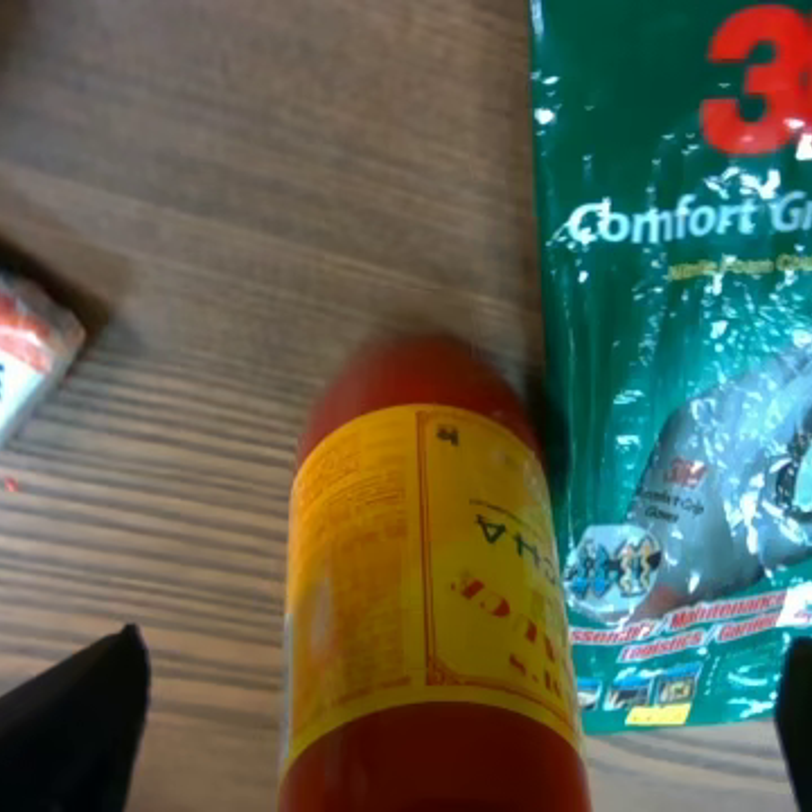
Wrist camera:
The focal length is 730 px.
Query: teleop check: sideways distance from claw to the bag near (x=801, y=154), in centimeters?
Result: 7.9 centimeters right.
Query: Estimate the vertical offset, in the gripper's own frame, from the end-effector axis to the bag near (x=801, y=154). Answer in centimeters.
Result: Go 5.4 centimeters up.
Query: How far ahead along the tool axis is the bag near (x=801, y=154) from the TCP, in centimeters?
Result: Roughly 10.7 centimeters ahead of the tips.
